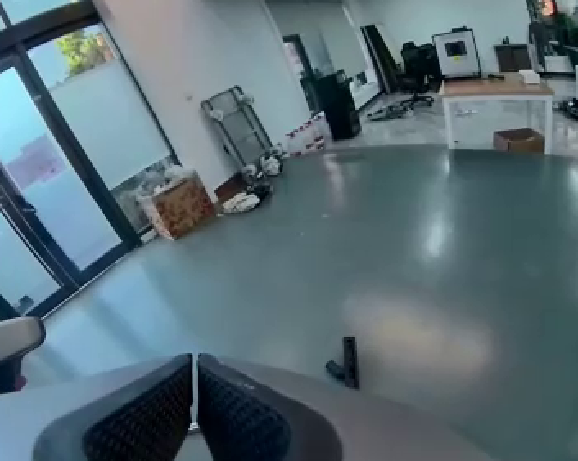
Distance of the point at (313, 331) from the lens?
It's 1.10m away.
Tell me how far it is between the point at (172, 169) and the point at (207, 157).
Best guess: 0.51m.
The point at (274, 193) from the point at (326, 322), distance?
I'd say 1.62m.
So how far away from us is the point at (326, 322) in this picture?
About 1.12m.
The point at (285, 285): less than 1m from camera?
no
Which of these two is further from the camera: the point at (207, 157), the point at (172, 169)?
The point at (207, 157) sits farther back.
